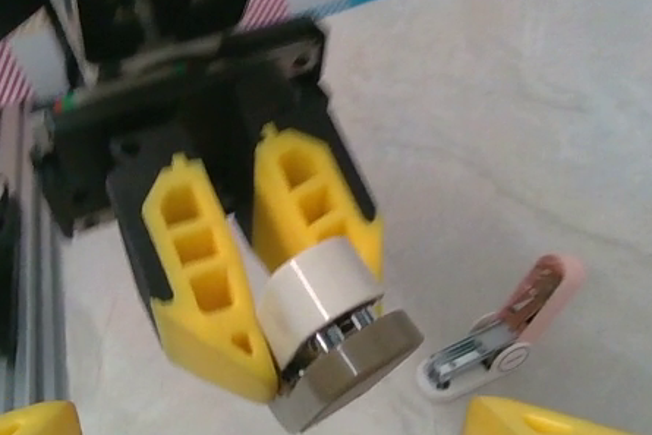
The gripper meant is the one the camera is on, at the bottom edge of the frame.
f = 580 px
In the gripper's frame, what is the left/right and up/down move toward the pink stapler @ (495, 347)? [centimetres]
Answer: Right: 13.3cm; down: 14.2cm.
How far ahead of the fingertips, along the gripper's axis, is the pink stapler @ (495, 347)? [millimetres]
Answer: 194mm.
